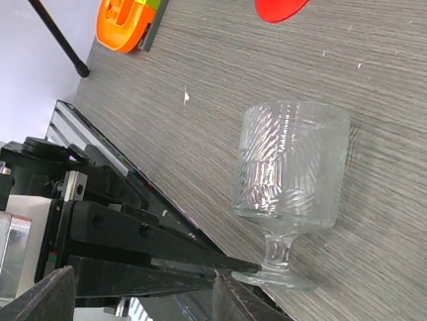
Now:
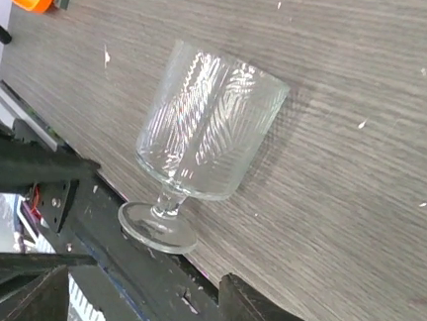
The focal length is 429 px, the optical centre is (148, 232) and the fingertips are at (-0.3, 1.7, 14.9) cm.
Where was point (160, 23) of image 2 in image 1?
[242, 71]
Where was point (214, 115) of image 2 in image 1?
[292, 155]
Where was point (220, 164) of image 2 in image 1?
[299, 198]
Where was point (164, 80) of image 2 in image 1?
[246, 125]
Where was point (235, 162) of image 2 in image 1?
[312, 197]
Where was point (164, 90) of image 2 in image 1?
[248, 135]
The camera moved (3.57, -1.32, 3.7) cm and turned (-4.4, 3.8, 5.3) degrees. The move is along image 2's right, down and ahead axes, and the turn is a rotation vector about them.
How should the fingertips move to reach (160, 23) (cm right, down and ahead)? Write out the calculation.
In image 1: (242, 71)
Lens distortion: small
Without the rotation = (242, 71) rotated by (4.4, -3.8, -5.3) degrees = (198, 27)
Shift in x = 198 - 160 = 38 px
Pixels from centre = 198 - 148 = 50 px
Depth = (focal length * move right - pixels from centre * move ahead) / shift = (429 * 3.57 - 50 * 3.7) / 38 = (1531.53 - 185) / 38 = 1346.53 / 38 = 35.4 cm
Right of the camera = (x - centre x) * depth / focal length = (160 - 148) * 35.4 / 429 = 1.0 cm
Down from the camera = (y - centre y) * depth / focal length = (23 - 232) * 35.4 / 429 = -17.2 cm
Offset = (right, down, depth) - fingertips = (1.0, -17.2, 35.4) - (-0.3, 1.7, 14.9) = (1.3, -18.9, 20.5) cm
If I closed now, would that point be between the fingertips? no
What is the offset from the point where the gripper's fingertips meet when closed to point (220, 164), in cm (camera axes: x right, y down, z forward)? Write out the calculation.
In image 1: (299, 198)
Lens distortion: small
Without the rotation = (299, 198) rotated by (4.4, -3.8, -5.3) degrees = (264, 153)
Shift in x = 264 - 220 = 44 px
Pixels from centre = 264 - 148 = 116 px
Depth = (focal length * move right - pixels from centre * move ahead) / shift = (429 * 3.57 - 116 * 3.7) / 44 = (1531.53 - 429.2) / 44 = 1102.33 / 44 = 25.1 cm
Right of the camera = (x - centre x) * depth / focal length = (220 - 148) * 25.1 / 429 = 4.2 cm
Down from the camera = (y - centre y) * depth / focal length = (164 - 232) * 25.1 / 429 = -4.0 cm
Offset = (right, down, depth) - fingertips = (4.2, -4.0, 25.1) - (-0.3, 1.7, 14.9) = (4.5, -5.7, 10.2) cm
If I closed now, would that point be between the fingertips? no
